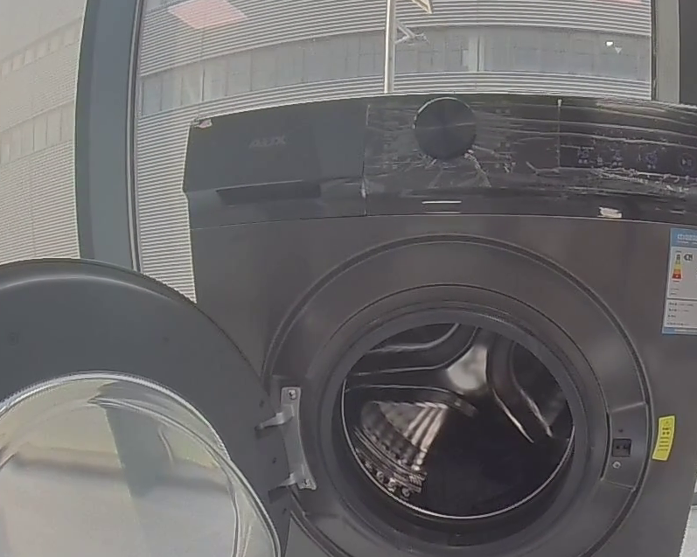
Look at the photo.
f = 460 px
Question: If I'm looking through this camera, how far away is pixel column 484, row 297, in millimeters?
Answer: 452 millimeters.

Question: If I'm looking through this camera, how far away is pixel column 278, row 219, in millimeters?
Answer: 506 millimeters.

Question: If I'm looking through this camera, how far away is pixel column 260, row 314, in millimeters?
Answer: 528 millimeters.

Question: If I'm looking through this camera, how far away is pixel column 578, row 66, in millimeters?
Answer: 959 millimeters.

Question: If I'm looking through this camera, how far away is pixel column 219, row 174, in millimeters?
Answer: 516 millimeters.

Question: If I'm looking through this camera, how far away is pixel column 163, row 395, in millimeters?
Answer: 401 millimeters.

